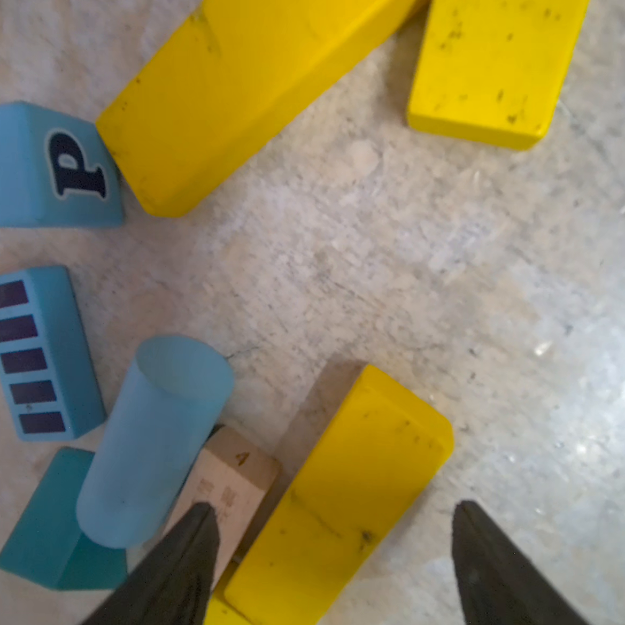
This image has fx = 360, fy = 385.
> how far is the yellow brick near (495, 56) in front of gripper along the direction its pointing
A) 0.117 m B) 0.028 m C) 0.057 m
B)
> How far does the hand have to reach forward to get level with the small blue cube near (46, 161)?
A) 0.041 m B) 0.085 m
A)
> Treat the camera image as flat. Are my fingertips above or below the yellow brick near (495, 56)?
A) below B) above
A)
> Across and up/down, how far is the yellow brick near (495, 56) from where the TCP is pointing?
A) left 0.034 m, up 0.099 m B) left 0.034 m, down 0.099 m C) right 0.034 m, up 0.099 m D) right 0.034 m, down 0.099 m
C)
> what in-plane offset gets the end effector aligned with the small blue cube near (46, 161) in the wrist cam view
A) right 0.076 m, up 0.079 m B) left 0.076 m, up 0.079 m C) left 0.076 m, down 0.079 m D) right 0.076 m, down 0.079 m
B)
